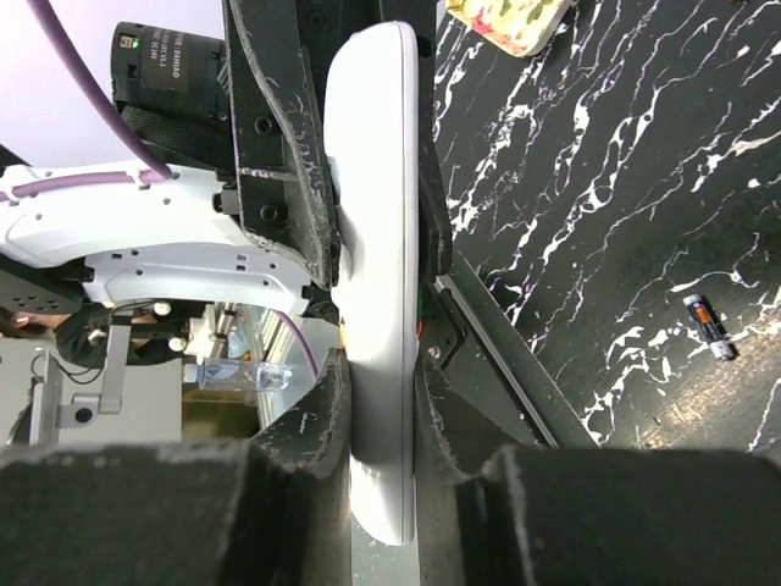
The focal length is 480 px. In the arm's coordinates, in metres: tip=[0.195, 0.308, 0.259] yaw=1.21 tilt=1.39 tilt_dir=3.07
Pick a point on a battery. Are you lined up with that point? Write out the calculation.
Battery: at (701, 314)
Spot straight below the gripper: (750, 410)
Error right in the image ~ -0.008 m
Error up in the image ~ 0.059 m
Image right, in the arm's axes = (cos(yaw), sin(yaw)) = (cos(1.21), sin(1.21)) = (0.353, 0.936)
Image up, in the arm's axes = (-sin(yaw), cos(yaw)) = (-0.936, 0.353)
Move = error right * image right + error up * image up = -0.008 * (0.353, 0.936) + 0.059 * (-0.936, 0.353) = (-0.058, 0.013) m
Target = tip + move = (0.195, 0.308) + (-0.058, 0.013) = (0.137, 0.321) m
Distance to move = sqrt((-0.058)**2 + 0.013**2) = 0.059 m
Lined up (within 0.02 m)? 0.059 >= 0.02, so no
